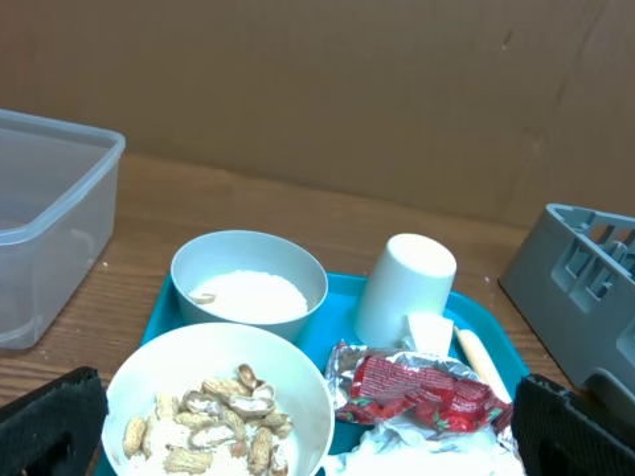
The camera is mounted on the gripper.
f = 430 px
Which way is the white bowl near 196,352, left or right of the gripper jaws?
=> left
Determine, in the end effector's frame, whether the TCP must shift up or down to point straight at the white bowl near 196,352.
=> down
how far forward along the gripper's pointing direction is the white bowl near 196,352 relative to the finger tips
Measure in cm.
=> about 13.8 cm
